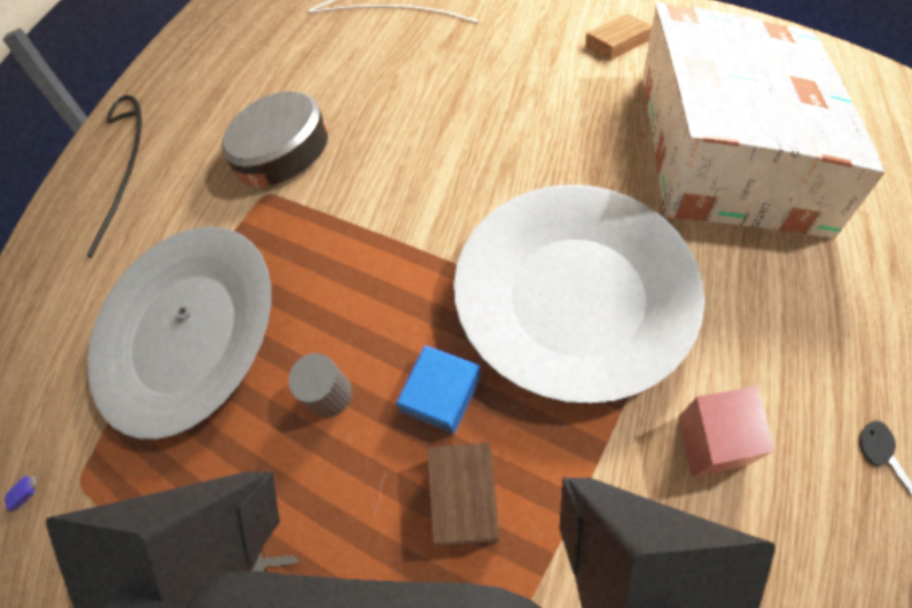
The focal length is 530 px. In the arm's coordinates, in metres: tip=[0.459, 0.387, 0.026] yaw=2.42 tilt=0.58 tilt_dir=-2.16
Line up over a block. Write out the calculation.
Block: at (462, 494)
Where the gripper would land: (456, 529)
Gap right in the picture ≈ 0.003 m
Gap up in the picture ≈ 0.018 m
Picture right, in the arm's axes = (cos(yaw), sin(yaw)) = (cos(2.42), sin(2.42)) = (-0.751, 0.661)
Picture up, in the arm's axes = (-sin(yaw), cos(yaw)) = (-0.661, -0.751)
Move = gap right * picture right + gap up * picture up = 0.003 * (-0.751, 0.661) + 0.018 * (-0.661, -0.751) = (-0.014, -0.012) m
New position = tip + move = (0.459, 0.387) + (-0.014, -0.012) = (0.445, 0.375) m
Distance to move = sqrt((-0.014)^2 + (-0.012)^2) = 0.018 m
Lined up to begin with (within 0.02 m)? 0.018 < 0.02, so yes
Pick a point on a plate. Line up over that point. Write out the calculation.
Plate: at (579, 293)
Where the gripper would land: (456, 529)
Gap right in the picture ≈ 0.071 m
Gap up in the picture ≈ 0.141 m
Picture right, in the arm's axes = (cos(yaw), sin(yaw)) = (cos(2.42), sin(2.42)) = (-0.751, 0.661)
Picture up, in the arm's axes = (-sin(yaw), cos(yaw)) = (-0.661, -0.751)
Move = gap right * picture right + gap up * picture up = 0.071 * (-0.751, 0.661) + 0.141 * (-0.661, -0.751) = (-0.147, -0.059) m
New position = tip + move = (0.459, 0.387) + (-0.147, -0.059) = (0.312, 0.328) m
Distance to move = sqrt((-0.147)^2 + (-0.059)^2) = 0.158 m
Lined up to begin with (within 0.02 m)? 0.158 >= 0.02, so no
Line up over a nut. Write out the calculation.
Nut: at (184, 316)
Where the gripper would land: (456, 529)
Gap right in the picture ≈ -0.197 m
Gap up in the picture ≈ 0.137 m
Picture right, in the arm's axes = (cos(yaw), sin(yaw)) = (cos(2.42), sin(2.42)) = (-0.751, 0.661)
Picture up, in the arm's axes = (-sin(yaw), cos(yaw)) = (-0.661, -0.751)
Move = gap right * picture right + gap up * picture up = -0.197 * (-0.751, 0.661) + 0.137 * (-0.661, -0.751) = (0.057, -0.233) m
New position = tip + move = (0.459, 0.387) + (0.057, -0.233) = (0.516, 0.154) m
Distance to move = sqrt(0.057^2 + (-0.233)^2) = 0.240 m
Lined up to begin with (within 0.02 m)? 0.240 >= 0.02, so no
